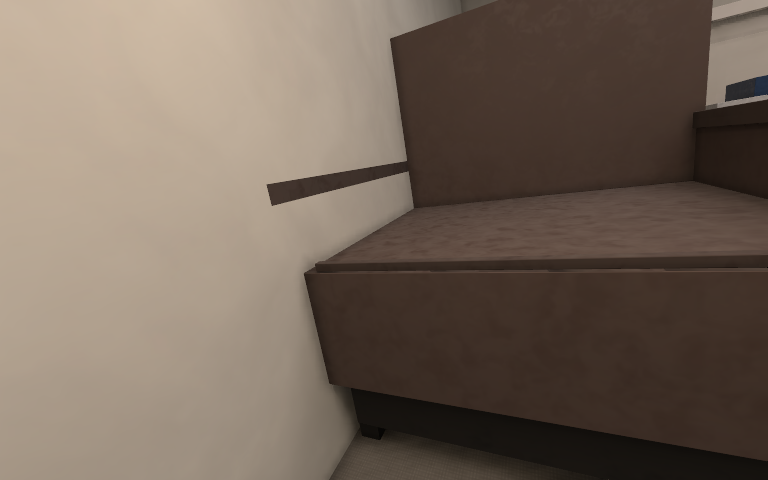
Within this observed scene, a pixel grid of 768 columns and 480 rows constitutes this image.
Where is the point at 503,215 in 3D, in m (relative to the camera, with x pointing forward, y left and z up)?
(1.013, -0.384, 0.079)

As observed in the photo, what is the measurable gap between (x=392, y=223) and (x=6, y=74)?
38.08 inches

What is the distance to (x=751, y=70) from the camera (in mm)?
2207

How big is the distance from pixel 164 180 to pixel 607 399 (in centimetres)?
81.3

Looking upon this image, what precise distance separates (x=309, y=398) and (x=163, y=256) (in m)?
0.475

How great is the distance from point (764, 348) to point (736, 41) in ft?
9.911

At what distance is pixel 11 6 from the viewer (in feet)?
1.128

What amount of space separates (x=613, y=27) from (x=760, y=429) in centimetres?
114.0

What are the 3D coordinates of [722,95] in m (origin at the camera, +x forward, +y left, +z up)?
(2.298, -2.465, 1.052)

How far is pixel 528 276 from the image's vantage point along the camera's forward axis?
0.546 metres

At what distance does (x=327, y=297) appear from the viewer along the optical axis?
0.744 metres

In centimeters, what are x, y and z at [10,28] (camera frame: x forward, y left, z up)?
(34.2, 40.5, 22.9)

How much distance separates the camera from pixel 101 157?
1.343 feet

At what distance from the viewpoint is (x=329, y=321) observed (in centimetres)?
76.3

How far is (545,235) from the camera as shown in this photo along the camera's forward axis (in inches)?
28.81

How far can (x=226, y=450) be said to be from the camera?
549 millimetres

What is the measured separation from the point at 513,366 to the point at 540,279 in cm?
18.7

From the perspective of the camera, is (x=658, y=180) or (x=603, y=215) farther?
(x=658, y=180)

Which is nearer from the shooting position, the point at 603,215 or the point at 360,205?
the point at 603,215

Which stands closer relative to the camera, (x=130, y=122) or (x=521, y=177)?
(x=130, y=122)

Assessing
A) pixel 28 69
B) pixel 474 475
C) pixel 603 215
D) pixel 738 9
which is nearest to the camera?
pixel 28 69

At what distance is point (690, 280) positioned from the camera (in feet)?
1.496

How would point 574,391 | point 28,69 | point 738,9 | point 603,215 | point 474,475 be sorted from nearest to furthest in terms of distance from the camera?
point 28,69 → point 574,391 → point 474,475 → point 603,215 → point 738,9
